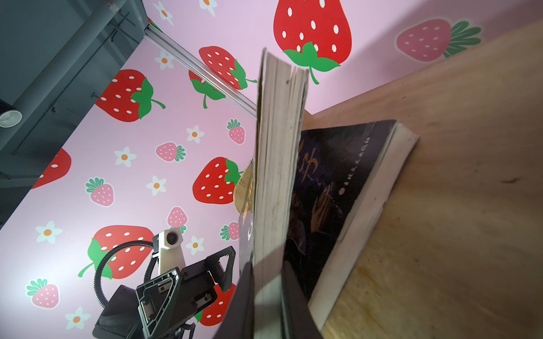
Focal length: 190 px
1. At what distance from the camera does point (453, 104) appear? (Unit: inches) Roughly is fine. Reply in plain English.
The range from the camera to point (453, 104) is 4 in.
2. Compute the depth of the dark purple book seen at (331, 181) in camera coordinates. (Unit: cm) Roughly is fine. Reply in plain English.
The camera is separated from the dark purple book seen at (331, 181) by 15 cm.
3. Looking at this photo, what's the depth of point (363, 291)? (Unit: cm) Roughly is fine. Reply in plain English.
Point (363, 291) appears at a camera distance of 10 cm.
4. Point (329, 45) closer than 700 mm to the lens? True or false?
True.
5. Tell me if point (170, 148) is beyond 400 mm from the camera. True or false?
True.
